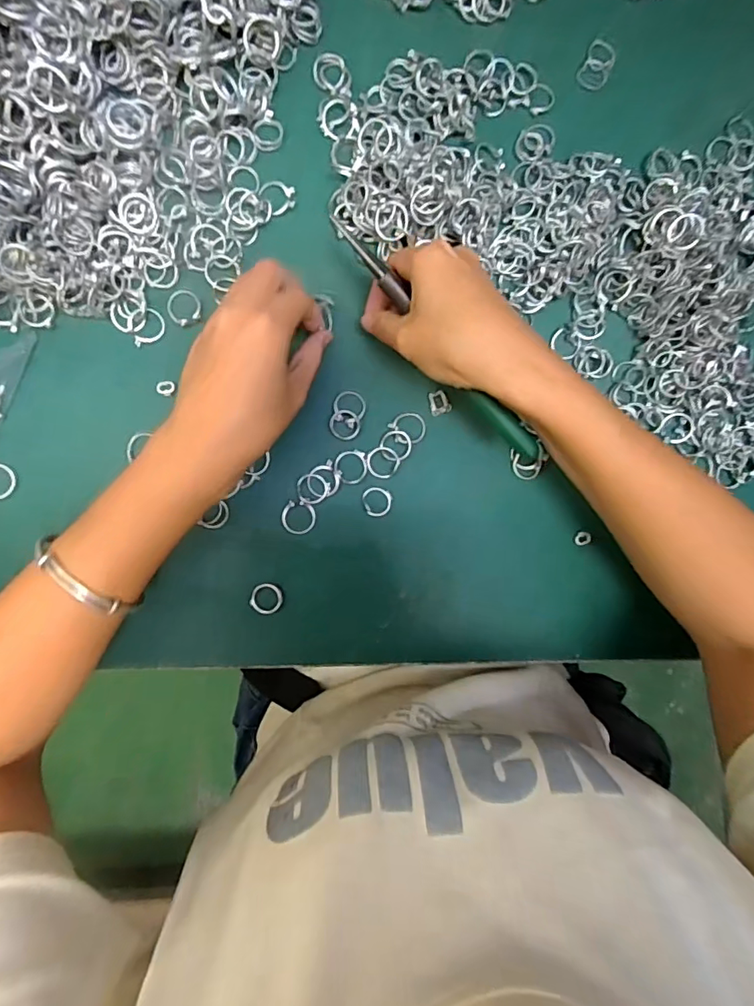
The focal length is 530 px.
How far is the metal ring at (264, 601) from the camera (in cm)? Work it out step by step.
Endpoints: (249, 599), (284, 599)
Physical size ≈ 2.3 cm
Size in the image = 284 - 249 = 35 px
Depth = focal length * physical size / size in the image = 530 * 2.3 / 35 = 34.8 cm
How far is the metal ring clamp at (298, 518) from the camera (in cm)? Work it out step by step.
Endpoints: (280, 518), (316, 518)
Physical size ≈ 2.4 cm
Size in the image = 316 - 280 = 36 px
Depth = focal length * physical size / size in the image = 530 * 2.4 / 36 = 35.3 cm
